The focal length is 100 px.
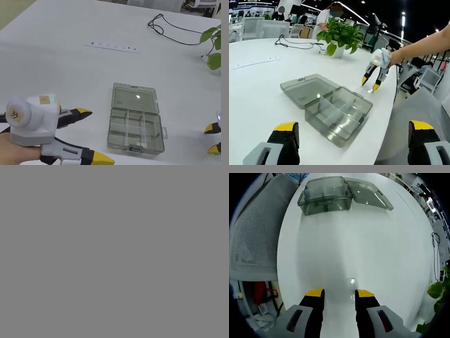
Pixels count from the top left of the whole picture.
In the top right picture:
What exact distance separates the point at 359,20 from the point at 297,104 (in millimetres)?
6069

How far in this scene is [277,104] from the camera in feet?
0.758

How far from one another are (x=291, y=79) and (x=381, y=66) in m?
0.344

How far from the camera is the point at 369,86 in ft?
1.642

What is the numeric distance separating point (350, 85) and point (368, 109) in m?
0.204

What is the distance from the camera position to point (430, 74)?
1.453 metres

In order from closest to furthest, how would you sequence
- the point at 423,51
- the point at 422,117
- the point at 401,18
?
the point at 422,117
the point at 423,51
the point at 401,18

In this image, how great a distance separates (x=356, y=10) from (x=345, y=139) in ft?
18.940

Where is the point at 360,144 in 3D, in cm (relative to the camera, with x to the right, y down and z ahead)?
(4.5, 14.9, 20.1)

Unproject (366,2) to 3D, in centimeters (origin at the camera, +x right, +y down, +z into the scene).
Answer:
(108.0, -361.7, 332.9)

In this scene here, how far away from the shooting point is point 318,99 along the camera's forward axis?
248mm

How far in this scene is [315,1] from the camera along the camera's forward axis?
417.8cm

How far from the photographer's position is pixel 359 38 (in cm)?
67.5

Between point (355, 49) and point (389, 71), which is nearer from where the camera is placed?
point (355, 49)

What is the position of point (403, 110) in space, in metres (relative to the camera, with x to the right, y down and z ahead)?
(0.228, 0.104, 0.299)

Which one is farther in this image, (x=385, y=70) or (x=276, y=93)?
(x=385, y=70)

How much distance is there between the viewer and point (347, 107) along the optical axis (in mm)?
308

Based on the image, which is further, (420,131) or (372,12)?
(372,12)

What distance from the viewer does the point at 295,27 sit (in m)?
2.287

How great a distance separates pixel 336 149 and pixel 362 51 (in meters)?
1.560

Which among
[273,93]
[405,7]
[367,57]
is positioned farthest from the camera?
[405,7]

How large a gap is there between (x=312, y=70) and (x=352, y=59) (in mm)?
521

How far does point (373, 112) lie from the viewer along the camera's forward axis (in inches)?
12.66
